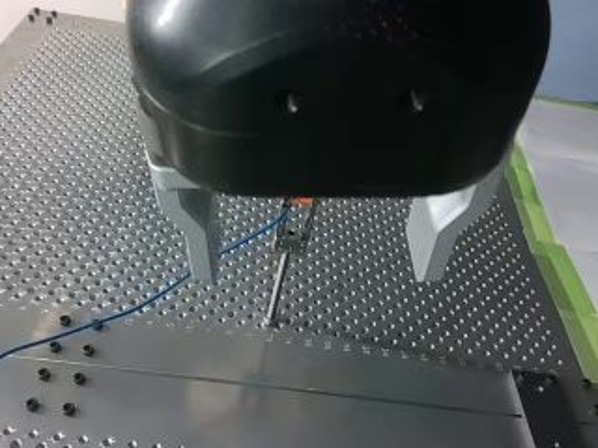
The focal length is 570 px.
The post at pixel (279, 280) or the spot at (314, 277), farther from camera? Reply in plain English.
It would be the spot at (314, 277).
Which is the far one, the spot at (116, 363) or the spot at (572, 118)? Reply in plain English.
It would be the spot at (572, 118).
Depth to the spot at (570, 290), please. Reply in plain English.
Looks like 704 millimetres.
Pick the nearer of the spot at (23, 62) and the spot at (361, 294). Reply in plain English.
The spot at (361, 294) is nearer the lens.
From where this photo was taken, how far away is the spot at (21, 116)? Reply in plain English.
It's 764 millimetres away.
